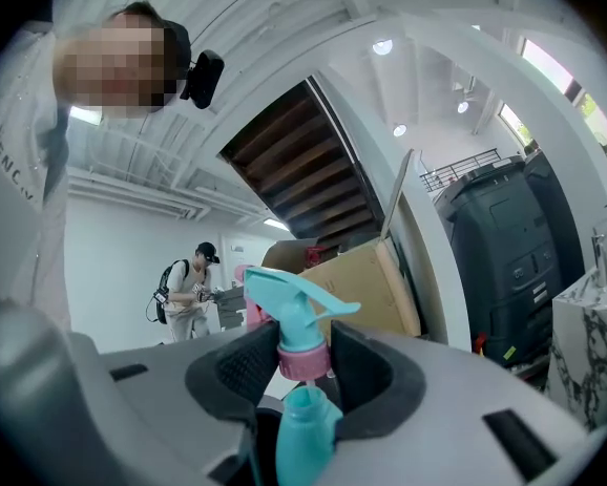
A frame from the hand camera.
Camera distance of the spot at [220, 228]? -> approximately 2804 mm
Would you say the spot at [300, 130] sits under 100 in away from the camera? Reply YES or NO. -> YES
